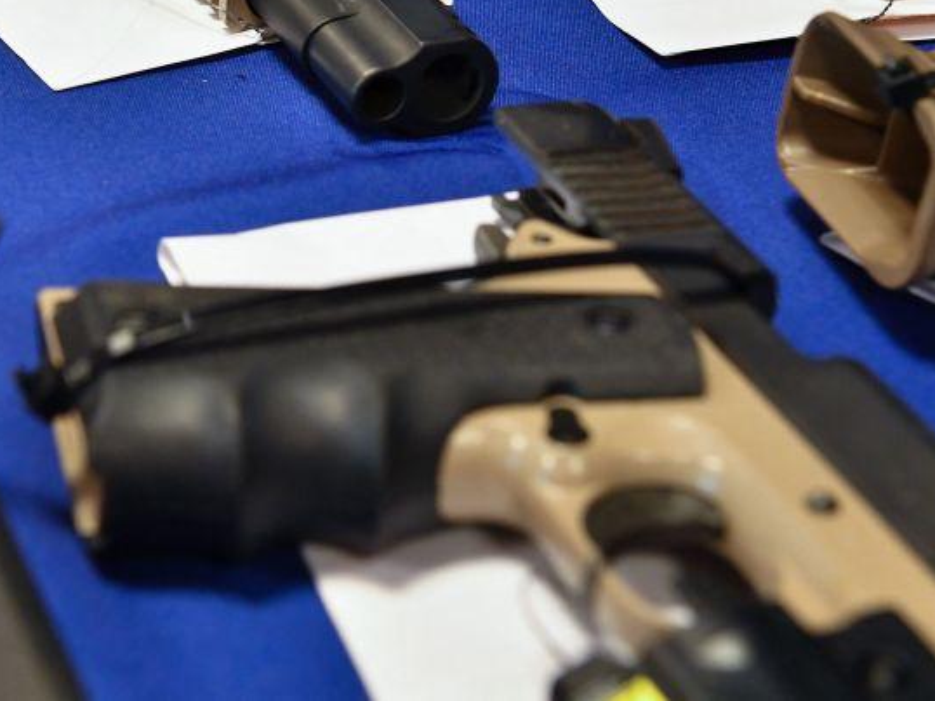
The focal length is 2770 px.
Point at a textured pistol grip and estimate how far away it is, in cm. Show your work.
Location: (320, 411)
Endpoints: (63, 454), (694, 352)
Apparent span = sqrt((694 - 63)^2 + (454 - 352)^2) = 639 px
Actual span ≈ 11.2 cm
Distance from the camera = focal length * actual span / apparent span = 2770 * 11.2 / 639 = 48.6 cm
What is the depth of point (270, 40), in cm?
63.0
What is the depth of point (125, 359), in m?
0.488
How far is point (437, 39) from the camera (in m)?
0.596
